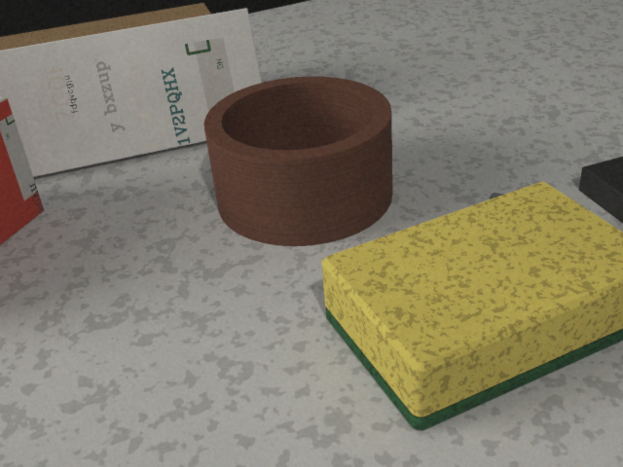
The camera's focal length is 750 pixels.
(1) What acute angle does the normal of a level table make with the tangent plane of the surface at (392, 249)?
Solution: Around 90°.
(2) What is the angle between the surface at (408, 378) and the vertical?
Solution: Around 0°.
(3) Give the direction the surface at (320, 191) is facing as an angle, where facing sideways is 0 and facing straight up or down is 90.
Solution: Around 0°.
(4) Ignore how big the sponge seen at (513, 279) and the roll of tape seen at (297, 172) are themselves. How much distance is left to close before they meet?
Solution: Around 4.6 cm.
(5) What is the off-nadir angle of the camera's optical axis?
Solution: Around 56°.
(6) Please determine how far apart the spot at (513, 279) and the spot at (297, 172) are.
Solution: Around 11.1 cm.
